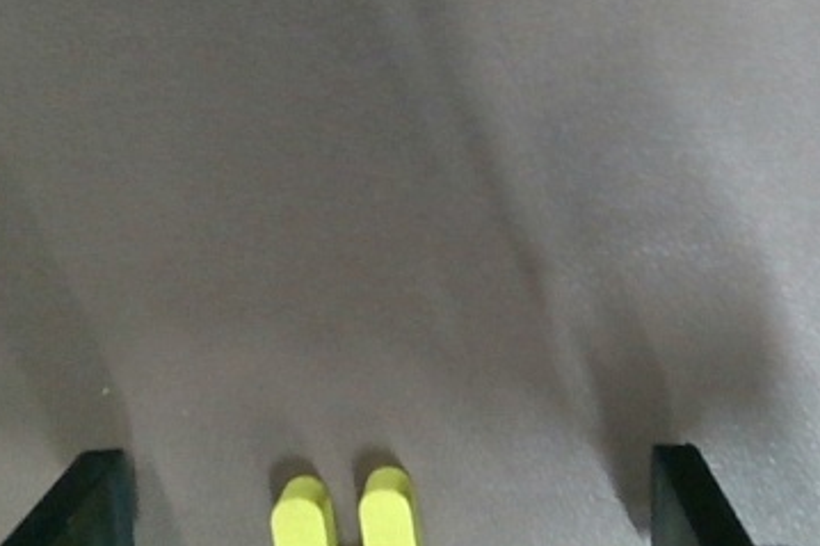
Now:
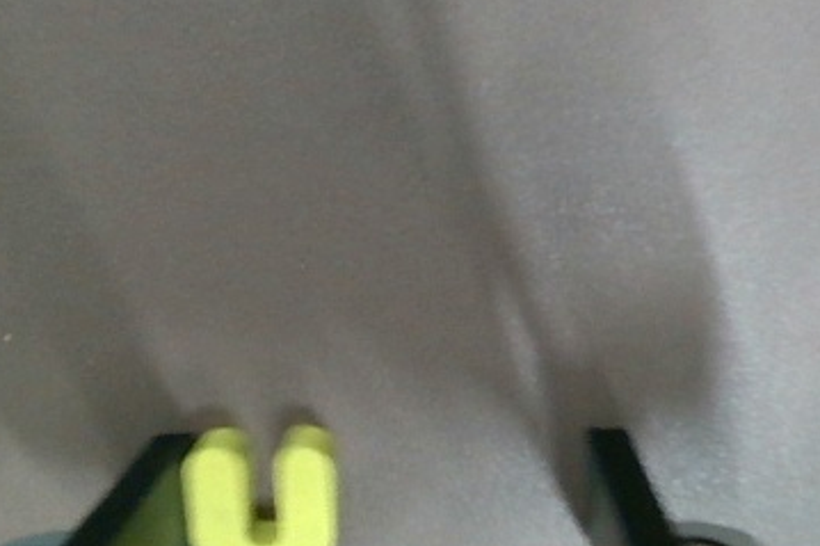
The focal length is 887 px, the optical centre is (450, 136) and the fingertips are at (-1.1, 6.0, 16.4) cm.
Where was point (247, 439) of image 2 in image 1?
[328, 486]
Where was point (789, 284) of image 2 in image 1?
out of view
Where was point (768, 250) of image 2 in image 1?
out of view
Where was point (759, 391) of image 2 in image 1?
out of view
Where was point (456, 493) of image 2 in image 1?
[532, 524]
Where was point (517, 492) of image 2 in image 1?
[592, 521]
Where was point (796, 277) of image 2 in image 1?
out of view
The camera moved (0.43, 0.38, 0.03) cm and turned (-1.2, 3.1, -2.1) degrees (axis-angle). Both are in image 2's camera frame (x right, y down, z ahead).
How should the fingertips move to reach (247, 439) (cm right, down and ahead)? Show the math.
In image 1: (328, 486)
Lens distortion: small
With the camera's turn undone = (328, 486) rotated by (1.2, -3.1, 2.1) degrees = (267, 462)
Shift in y = 462 - 439 = 23 px
Pixels from centre = 462 - 136 = 326 px
Depth = (focal length * move down - pixels from centre * move ahead) / shift = (887 * 0.38 - 326 * 0.03) / 23 = (337.06 - 9.78) / 23 = 327.28 / 23 = 14.2 cm
Right of the camera = (x - centre x) * depth / focal length = (247 - 450) * 14.2 / 887 = -3.2 cm
Down from the camera = (y - centre y) * depth / focal length = (439 - 136) * 14.2 / 887 = 4.9 cm
Offset = (right, down, depth) - fingertips = (-3.2, 4.9, 14.2) - (-1.1, 6.0, 16.4) = (-2.1, -1.1, -2.2) cm
Between the fingers? maybe
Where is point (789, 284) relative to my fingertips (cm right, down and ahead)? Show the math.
In image 1: out of view, so can't triangulate
Depth: about 14.5 cm
Right of the camera = (x - centre x) * depth / focal length = (789 - 450) * 14.5 / 887 = 5.5 cm
Down from the camera = (y - centre y) * depth / focal length = (284 - 136) * 14.5 / 887 = 2.4 cm
Offset = (right, down, depth) - fingertips = (5.5, 2.4, 14.5) - (-1.1, 6.0, 16.4) = (6.6, -3.6, -1.9) cm
Between the fingers? no
